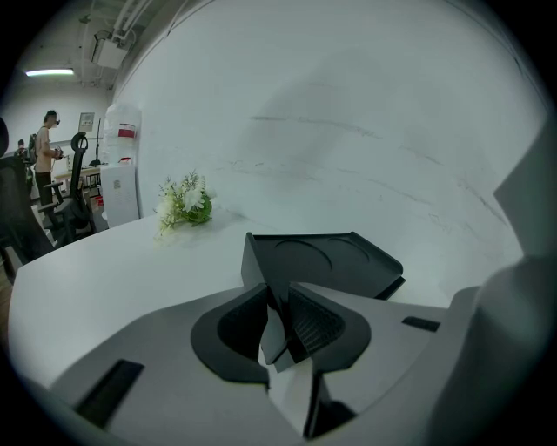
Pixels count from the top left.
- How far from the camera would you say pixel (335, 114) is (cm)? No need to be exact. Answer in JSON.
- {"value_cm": 24}
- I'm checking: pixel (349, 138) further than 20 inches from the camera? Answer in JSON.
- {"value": false}
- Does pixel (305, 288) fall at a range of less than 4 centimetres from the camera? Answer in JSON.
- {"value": false}
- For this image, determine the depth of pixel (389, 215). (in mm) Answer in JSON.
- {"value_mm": 262}
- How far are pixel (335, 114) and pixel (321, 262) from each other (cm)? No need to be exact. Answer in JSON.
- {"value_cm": 32}
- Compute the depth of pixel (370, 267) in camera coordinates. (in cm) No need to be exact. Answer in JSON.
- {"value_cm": 16}
